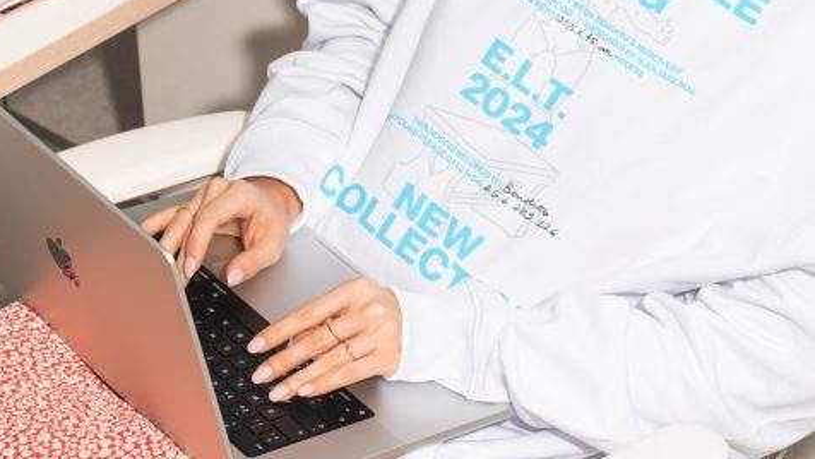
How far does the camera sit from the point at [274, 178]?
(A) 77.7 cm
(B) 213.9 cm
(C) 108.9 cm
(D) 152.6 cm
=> B
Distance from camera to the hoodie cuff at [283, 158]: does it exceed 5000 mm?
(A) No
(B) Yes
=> A
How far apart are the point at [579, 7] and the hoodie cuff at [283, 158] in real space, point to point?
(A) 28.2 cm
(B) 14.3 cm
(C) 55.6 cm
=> A
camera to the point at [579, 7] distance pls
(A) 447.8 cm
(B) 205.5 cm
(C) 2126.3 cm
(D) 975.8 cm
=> B
